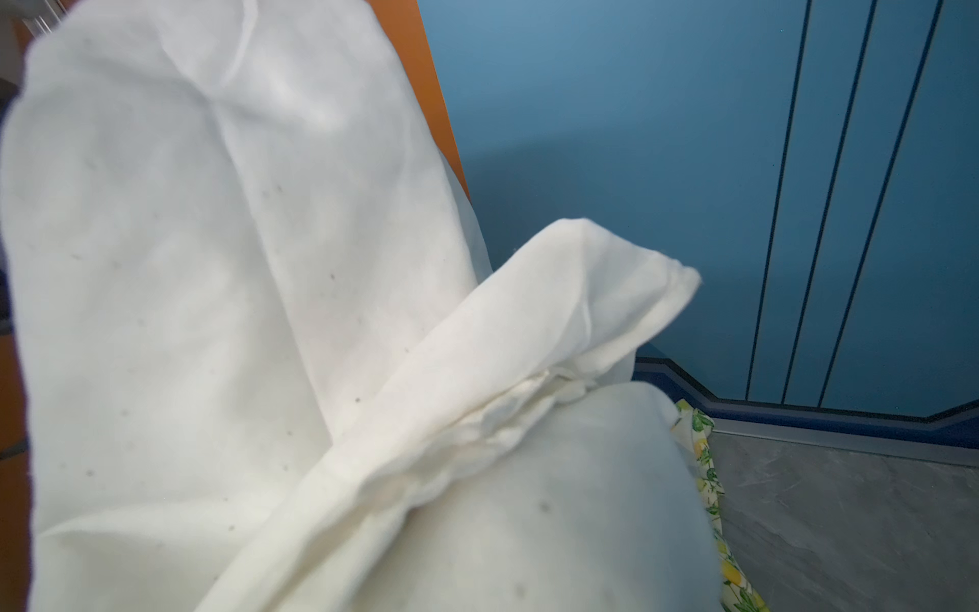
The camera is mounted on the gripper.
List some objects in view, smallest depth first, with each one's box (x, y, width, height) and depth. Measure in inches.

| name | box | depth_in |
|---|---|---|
| blue door | [419, 0, 560, 445] | 12.1 |
| yellow floral fabric | [672, 400, 98, 212] | 17.0 |

